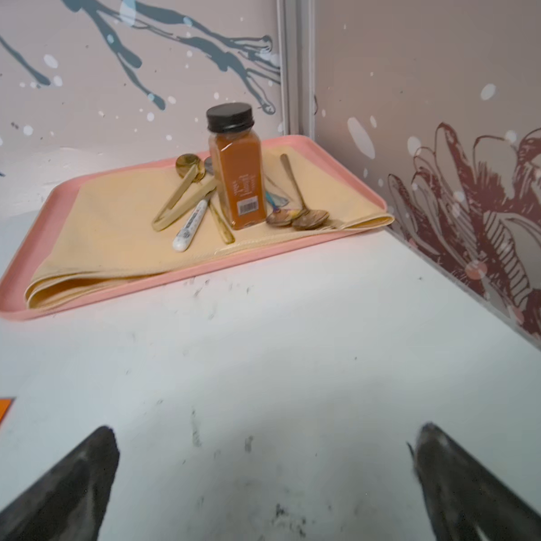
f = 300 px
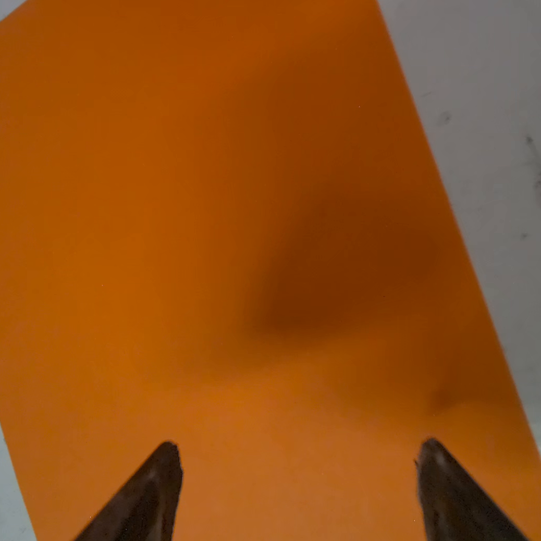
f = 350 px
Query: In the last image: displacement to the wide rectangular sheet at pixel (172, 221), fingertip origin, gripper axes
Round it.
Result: Left 5 centimetres / up 4 centimetres / forward 6 centimetres.
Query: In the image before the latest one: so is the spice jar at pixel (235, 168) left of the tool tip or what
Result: Yes.
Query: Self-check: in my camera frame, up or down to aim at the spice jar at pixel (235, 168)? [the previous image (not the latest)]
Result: Up.
